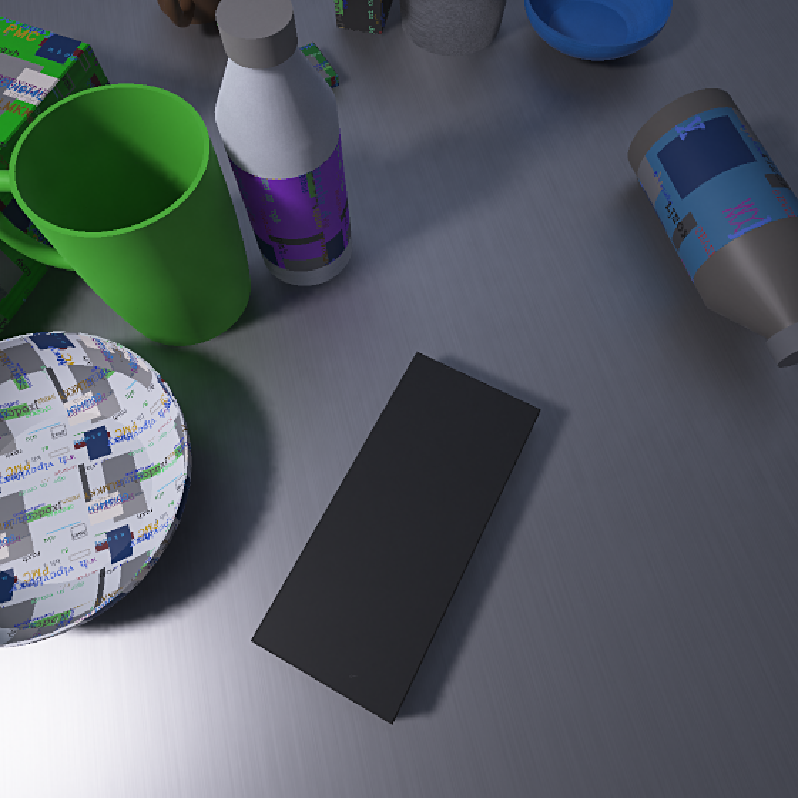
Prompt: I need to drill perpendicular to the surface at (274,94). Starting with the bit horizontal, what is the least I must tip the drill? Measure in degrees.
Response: ~26 deg.

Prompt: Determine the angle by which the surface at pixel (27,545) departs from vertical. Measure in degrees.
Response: ~90 deg.

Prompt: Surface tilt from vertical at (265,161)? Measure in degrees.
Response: ~0 deg.

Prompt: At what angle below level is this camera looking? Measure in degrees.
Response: ~68 deg.

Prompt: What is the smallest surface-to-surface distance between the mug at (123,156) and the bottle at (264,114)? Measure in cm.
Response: ~0.5 cm.

